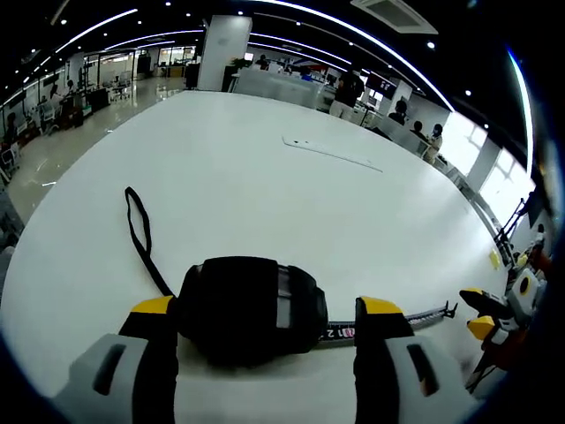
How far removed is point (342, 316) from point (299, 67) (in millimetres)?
6107

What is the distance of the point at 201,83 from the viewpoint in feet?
11.633

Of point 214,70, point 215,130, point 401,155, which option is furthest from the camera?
point 214,70

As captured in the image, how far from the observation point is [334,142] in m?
0.508

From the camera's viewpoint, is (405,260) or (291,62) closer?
(405,260)

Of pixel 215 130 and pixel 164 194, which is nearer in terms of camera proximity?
pixel 164 194

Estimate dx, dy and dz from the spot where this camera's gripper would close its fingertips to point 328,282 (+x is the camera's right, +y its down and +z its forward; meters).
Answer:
(0.051, 0.010, 0.061)

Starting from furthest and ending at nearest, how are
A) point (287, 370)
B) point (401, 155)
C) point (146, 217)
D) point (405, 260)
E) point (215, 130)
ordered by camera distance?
point (401, 155) > point (215, 130) > point (405, 260) > point (146, 217) > point (287, 370)

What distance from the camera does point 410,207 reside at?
0.361m

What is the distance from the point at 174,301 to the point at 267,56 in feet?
20.613

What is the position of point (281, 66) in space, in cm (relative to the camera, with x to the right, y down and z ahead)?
(14.9, -388.0, 369.8)

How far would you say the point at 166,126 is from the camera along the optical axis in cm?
34.7

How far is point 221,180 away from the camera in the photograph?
0.250 m

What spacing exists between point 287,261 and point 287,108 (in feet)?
2.500

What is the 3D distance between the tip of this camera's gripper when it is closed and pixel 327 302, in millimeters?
69

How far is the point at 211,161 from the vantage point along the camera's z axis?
11.01 inches

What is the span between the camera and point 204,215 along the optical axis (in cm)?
20.0

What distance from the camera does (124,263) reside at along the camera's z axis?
130 millimetres

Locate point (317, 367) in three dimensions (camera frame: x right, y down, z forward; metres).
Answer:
(0.035, 0.125, 0.113)

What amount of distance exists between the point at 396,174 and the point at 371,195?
27.9cm

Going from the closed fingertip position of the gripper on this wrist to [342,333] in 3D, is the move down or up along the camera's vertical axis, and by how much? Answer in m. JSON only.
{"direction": "down", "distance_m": 0.044}

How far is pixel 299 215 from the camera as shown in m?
0.238

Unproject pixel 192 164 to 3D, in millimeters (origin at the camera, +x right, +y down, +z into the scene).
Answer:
(-128, -79, 262)

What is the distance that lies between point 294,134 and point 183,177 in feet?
1.091

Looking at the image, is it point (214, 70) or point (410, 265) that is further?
point (214, 70)

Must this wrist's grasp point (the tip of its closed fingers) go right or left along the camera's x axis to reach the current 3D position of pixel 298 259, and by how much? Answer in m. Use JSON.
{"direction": "right", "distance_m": 0.021}

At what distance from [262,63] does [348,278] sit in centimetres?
551.2
